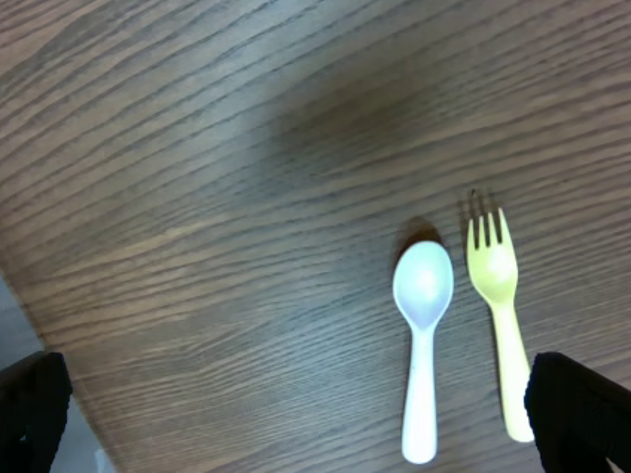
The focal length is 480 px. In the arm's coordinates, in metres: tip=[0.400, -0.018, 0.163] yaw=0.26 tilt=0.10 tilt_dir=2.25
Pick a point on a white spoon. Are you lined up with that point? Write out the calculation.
White spoon: pixel (424, 269)
Where the gripper would land: (305, 162)
Offset right in the picture ≈ 0.065 m
Offset up in the picture ≈ -0.055 m
Picture right, in the arm's axes = (cos(yaw), sin(yaw)) = (cos(0.26), sin(0.26)) = (0.966, 0.257)
Picture up, in the arm's axes = (-sin(yaw), cos(yaw)) = (-0.257, 0.966)
Move = offset right * picture right + offset up * picture up = 0.065 * (0.966, 0.257) + (-0.055) * (-0.257, 0.966) = (0.077, -0.036) m
Target = tip + move = (0.400, -0.018) + (0.077, -0.036) = (0.477, -0.054) m
Distance to move = sqrt(0.077^2 + (-0.036)^2) = 0.085 m
Lined up (within 0.02 m)? 0.085 >= 0.02, so no
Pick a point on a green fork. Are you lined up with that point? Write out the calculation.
Green fork: pixel (491, 256)
Where the gripper would land: (305, 162)
Offset right in the picture ≈ 0.100 m
Offset up in the picture ≈ -0.047 m
Picture right, in the arm's axes = (cos(yaw), sin(yaw)) = (cos(0.26), sin(0.26)) = (0.966, 0.257)
Picture up, in the arm's axes = (-sin(yaw), cos(yaw)) = (-0.257, 0.966)
Move = offset right * picture right + offset up * picture up = 0.100 * (0.966, 0.257) + (-0.047) * (-0.257, 0.966) = (0.109, -0.020) m
Target = tip + move = (0.400, -0.018) + (0.109, -0.020) = (0.509, -0.038) m
Distance to move = sqrt(0.109^2 + (-0.020)^2) = 0.111 m
Lined up (within 0.02 m)? 0.111 >= 0.02, so no
